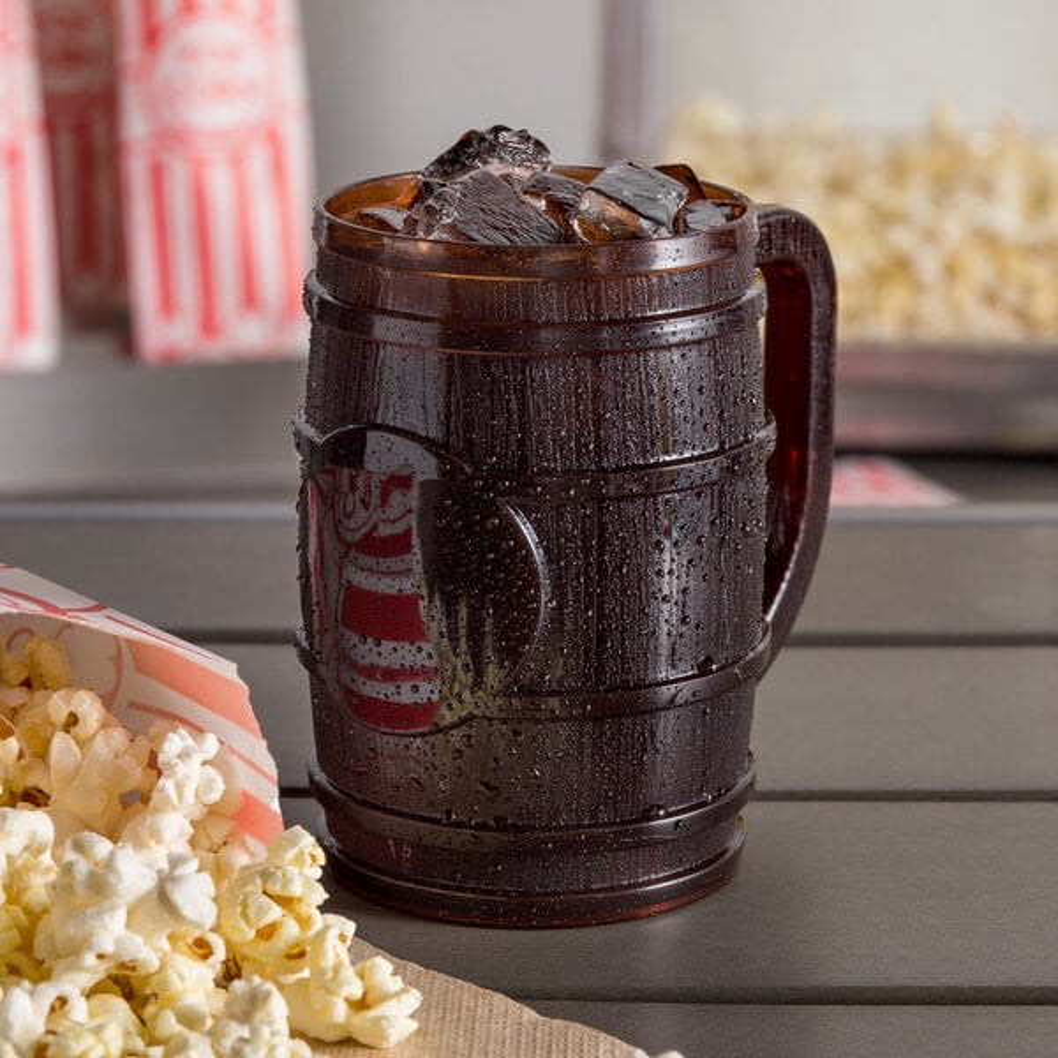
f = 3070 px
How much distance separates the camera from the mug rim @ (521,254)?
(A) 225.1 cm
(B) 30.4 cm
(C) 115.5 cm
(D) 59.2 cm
(D)
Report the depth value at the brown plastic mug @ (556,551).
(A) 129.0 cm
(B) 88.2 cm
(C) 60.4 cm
(C)
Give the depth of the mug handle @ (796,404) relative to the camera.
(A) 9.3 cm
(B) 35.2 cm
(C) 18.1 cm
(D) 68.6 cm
(D)
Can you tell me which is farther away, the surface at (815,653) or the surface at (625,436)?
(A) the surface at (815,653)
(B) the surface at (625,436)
(A)
